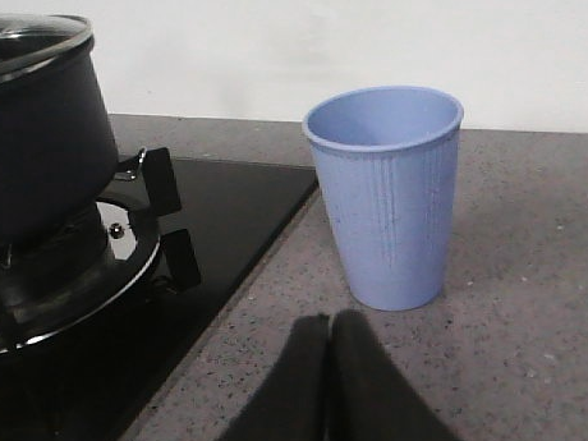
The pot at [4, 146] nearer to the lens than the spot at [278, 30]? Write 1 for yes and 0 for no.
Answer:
1
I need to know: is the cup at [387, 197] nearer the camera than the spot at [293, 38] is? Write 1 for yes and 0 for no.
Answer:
1
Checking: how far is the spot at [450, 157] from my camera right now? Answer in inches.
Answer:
roughly 11.6 in
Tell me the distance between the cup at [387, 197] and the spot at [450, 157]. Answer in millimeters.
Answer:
roughly 37 mm
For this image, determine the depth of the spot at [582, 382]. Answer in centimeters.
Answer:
roughly 28.6 cm
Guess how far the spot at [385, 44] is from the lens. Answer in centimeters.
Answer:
roughly 54.5 cm
